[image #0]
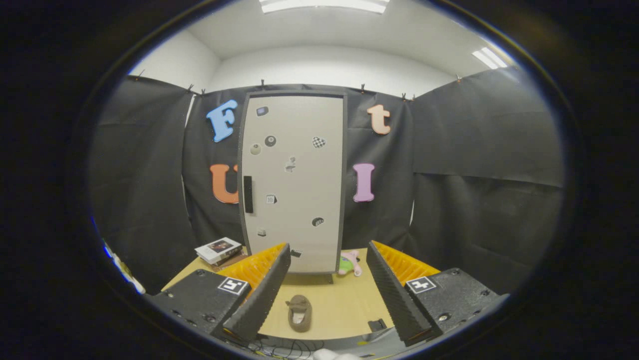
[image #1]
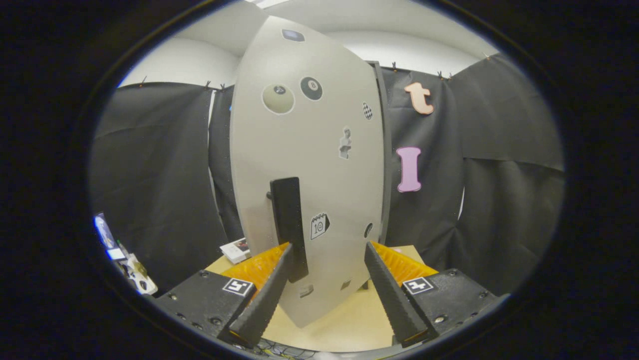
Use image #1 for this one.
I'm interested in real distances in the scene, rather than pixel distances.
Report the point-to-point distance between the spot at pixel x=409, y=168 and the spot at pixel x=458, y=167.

That's roughly 426 mm.

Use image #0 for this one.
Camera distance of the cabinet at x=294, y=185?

Close to 551 mm.

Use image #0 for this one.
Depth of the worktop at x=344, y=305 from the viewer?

The depth is 486 mm.

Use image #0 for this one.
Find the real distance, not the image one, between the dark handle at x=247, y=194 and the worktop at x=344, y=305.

roughly 625 mm

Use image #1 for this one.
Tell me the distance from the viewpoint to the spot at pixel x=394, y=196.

About 994 mm from the camera.

